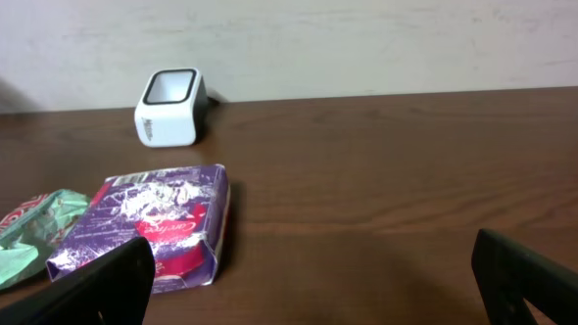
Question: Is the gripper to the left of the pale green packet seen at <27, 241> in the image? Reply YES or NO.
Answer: NO

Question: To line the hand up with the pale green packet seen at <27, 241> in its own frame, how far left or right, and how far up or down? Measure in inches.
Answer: 9.8 inches left; 4.8 inches down

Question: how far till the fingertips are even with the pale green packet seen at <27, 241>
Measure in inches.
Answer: approximately 5.8 inches

